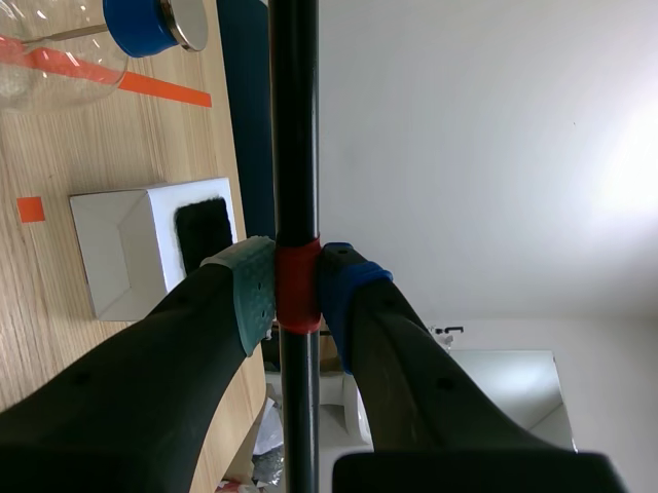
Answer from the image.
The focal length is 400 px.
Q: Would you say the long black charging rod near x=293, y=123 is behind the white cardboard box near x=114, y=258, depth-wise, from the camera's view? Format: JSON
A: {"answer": false}
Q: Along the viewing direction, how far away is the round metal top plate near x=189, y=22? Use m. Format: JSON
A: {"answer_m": 0.247}
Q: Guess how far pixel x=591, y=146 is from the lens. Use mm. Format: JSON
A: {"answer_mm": 1521}
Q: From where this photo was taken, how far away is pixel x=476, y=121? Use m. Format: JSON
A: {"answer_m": 1.474}
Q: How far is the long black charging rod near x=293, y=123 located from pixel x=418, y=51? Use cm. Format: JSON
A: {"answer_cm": 137.8}
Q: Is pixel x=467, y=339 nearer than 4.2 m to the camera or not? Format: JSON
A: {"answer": true}
